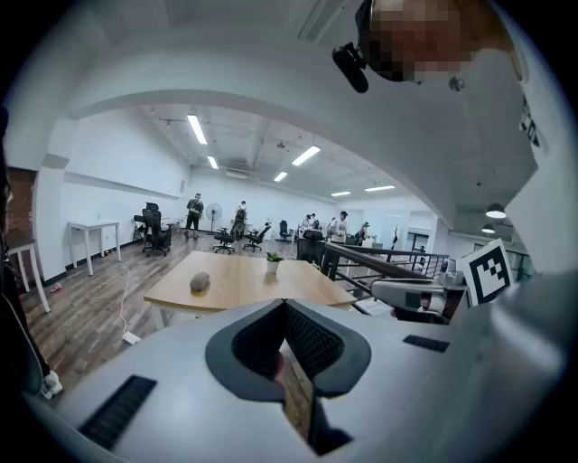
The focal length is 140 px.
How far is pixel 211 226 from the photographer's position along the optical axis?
574.8 cm

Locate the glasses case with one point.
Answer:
[200,283]

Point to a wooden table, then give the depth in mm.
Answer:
[236, 288], 715 mm

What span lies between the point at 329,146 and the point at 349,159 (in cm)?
104.1

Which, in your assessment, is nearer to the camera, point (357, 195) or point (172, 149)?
point (172, 149)

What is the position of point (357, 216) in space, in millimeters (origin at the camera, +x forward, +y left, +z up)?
(6050, -3417, 673)

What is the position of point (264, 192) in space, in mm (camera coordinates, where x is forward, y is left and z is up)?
(6184, 1018, 1804)

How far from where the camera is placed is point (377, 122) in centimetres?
107.0

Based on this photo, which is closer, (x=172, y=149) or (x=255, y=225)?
(x=172, y=149)

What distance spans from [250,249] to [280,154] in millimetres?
3650

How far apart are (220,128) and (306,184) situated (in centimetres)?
428.4

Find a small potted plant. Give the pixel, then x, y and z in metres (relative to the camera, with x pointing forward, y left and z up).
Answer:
(273, 263), at (1.013, 0.097, -0.251)

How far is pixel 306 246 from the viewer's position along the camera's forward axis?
2275mm

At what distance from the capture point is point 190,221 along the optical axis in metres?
4.020

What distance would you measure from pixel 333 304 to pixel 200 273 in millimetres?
790

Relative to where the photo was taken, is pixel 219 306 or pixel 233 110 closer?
pixel 219 306

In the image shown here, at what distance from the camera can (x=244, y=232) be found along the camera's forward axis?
583.0 cm

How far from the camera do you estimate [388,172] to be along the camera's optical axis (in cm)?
166.9

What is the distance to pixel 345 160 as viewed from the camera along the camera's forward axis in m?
4.317

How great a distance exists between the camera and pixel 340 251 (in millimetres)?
1188
